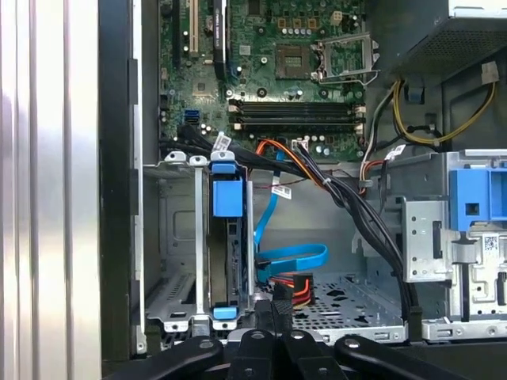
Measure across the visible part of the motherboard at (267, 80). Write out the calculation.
Real size ≈ 24.1 cm
Edges: (160, 80), (364, 80)
Apparent size = 364 - 160 = 204 px
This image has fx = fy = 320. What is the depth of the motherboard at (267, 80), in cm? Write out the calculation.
Depth = focal length × real size / apparent size = 320 × 24.1 / 204 = 37.8 cm
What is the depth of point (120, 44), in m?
0.209
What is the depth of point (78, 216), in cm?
37.5
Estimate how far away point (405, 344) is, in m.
0.226
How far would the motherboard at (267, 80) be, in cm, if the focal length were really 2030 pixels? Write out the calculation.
Depth = focal length × real size / apparent size = 2030 × 24.1 / 204 = 239.8 cm
